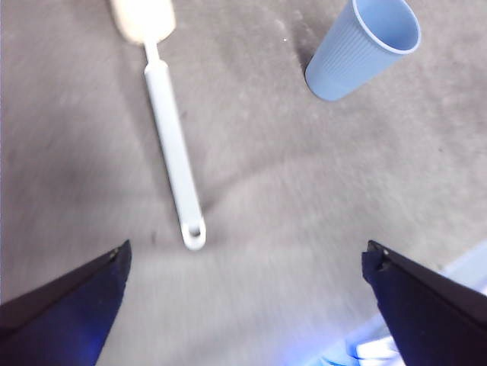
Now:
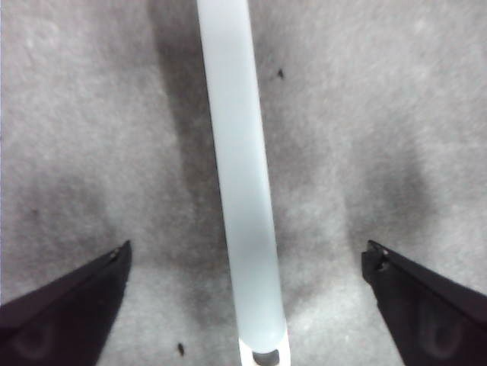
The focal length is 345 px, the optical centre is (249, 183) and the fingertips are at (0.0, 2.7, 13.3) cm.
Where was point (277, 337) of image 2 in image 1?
[198, 218]
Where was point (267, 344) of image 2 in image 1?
[195, 220]
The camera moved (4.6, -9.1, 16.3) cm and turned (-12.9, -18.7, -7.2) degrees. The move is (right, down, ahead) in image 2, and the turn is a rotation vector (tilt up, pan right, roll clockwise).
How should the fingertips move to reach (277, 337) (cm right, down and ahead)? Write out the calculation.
Match in image 1: (198, 218)
Lens distortion: small
Without the rotation = (198, 218) rotated by (12.9, 18.7, 7.2) degrees = (313, 140)
Shift in y = 140 - 337 = -197 px
Pixels from centre = 140 - 183 = -43 px
Depth = (focal length · move down - pixels from centre · move ahead) / shift = (345 · (-9.1) - (-43) · 16.3) / (-197) = (-3139.5 - (-700.9)) / (-197) = -2438.6 / (-197) = 12.4 cm
Right of the camera = (x - centre x) · depth / focal length = (277 - 249) · 12.4 / 345 = 1.0 cm
Down from the camera = (y - centre y) · depth / focal length = (337 - 183) · 12.4 / 345 = 5.5 cm
Offset = (right, down, depth) - fingertips = (1.0, 5.5, 12.4) - (0.0, 2.7, 13.3) = (1.0, 2.8, -0.9) cm
Between the fingers? no
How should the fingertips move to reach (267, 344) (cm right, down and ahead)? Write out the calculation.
Match in image 1: (195, 220)
Lens distortion: small
Without the rotation = (195, 220) rotated by (12.9, 18.7, 7.2) degrees = (310, 142)
Shift in y = 142 - 344 = -202 px
Pixels from centre = 142 - 183 = -41 px
Depth = (focal length · move down - pixels from centre · move ahead) / shift = (345 · (-9.1) - (-41) · 16.3) / (-202) = (-3139.5 - (-668.3)) / (-202) = -2471.2 / (-202) = 12.2 cm
Right of the camera = (x - centre x) · depth / focal length = (267 - 249) · 12.2 / 345 = 0.6 cm
Down from the camera = (y - centre y) · depth / focal length = (344 - 183) · 12.2 / 345 = 5.7 cm
Offset = (right, down, depth) - fingertips = (0.6, 5.7, 12.2) - (0.0, 2.7, 13.3) = (0.6, 3.0, -1.1) cm
Between the fingers? no
